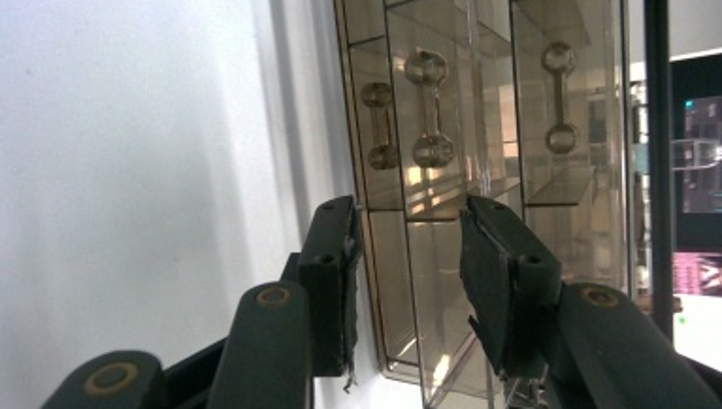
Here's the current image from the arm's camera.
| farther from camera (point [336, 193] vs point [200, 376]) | point [336, 193] |
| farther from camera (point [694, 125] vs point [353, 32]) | point [694, 125] |
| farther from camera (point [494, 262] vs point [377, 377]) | point [377, 377] |
